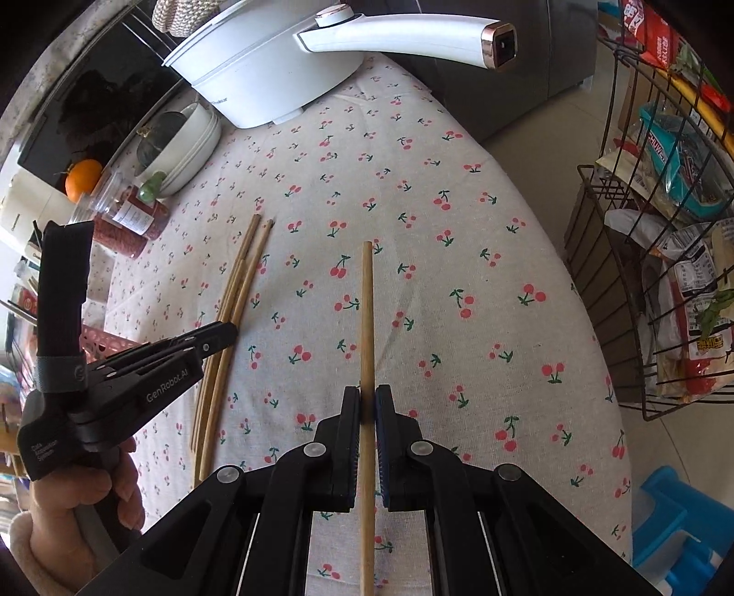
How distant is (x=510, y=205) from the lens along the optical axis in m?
0.159

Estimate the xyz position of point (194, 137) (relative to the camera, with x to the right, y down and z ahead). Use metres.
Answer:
(-0.242, -0.256, 0.272)

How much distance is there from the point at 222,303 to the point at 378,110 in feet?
0.797

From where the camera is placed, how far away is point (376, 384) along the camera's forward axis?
160 mm

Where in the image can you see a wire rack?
(642, 274)

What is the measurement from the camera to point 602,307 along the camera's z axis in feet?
0.888

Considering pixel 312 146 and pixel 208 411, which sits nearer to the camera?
pixel 208 411

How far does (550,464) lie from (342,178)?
0.252m

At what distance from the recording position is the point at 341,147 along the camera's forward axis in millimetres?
229

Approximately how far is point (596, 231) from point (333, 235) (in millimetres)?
308

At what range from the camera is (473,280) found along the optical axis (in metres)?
0.156

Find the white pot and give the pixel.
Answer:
(257, 74)

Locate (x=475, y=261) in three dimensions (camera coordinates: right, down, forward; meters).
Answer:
(0.064, -0.037, 0.159)

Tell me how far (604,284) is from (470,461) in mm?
291

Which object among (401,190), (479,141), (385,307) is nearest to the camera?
(385,307)

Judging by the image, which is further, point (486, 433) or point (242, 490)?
point (486, 433)

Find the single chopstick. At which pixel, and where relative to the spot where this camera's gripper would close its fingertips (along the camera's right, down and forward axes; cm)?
[367, 316], offset (-0.2, -4.0, 1.0)

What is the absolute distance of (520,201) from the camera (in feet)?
0.519

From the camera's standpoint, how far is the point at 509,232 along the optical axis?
0.508ft

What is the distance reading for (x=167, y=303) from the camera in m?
0.263
